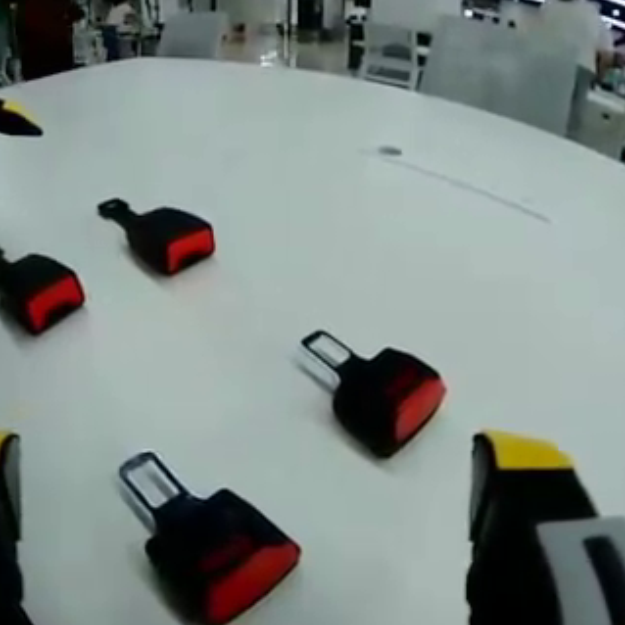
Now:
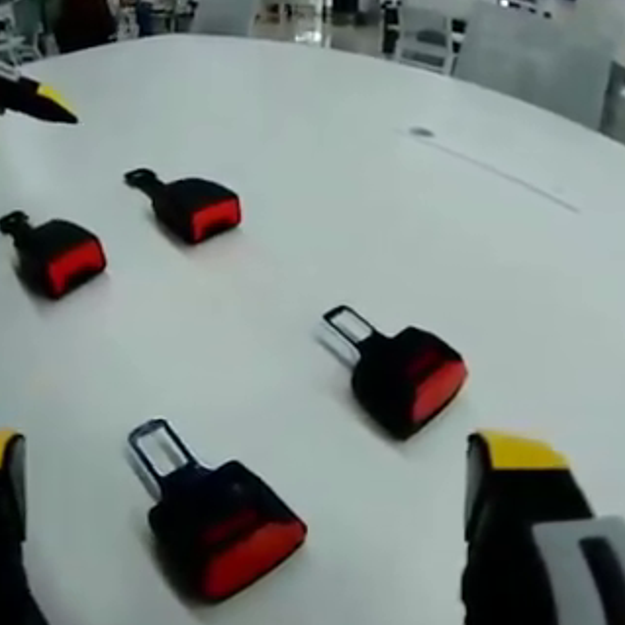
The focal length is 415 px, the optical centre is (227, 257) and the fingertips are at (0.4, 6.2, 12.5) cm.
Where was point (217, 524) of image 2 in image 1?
[213, 552]
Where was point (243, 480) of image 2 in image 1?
[235, 507]
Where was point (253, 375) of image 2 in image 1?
[236, 403]
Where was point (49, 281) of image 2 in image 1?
[29, 317]
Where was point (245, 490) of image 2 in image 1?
[238, 516]
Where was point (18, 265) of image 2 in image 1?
out of view
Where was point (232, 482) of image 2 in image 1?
[224, 510]
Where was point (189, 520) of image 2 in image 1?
[185, 550]
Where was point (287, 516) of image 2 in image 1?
[280, 539]
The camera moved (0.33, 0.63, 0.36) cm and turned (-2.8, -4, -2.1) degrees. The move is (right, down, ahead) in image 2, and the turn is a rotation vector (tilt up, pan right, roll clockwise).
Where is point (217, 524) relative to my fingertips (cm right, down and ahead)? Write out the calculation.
Same point in image 1: (213, 552)
Lens distortion: too large to triangulate
Depth ≈ 13.0 cm
Right of the camera ≈ -0.4 cm
Down from the camera ≈ 9.9 cm
Offset = (right, down, depth) - fingertips = (-0.4, 9.9, 13.0) - (0.4, 6.2, 12.5) = (-0.8, 3.7, 0.5) cm
Between the fingers? no
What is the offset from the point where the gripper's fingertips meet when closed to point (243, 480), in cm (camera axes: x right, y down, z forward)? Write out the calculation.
Same point in image 1: (235, 507)
Lens distortion: too large to triangulate
Depth ≈ 14.8 cm
Right of the camera ≈ 0.7 cm
Down from the camera ≈ 8.9 cm
Offset = (right, down, depth) - fingertips = (0.7, 8.9, 14.8) - (0.4, 6.2, 12.5) = (0.3, 2.7, 2.3) cm
Between the fingers? no
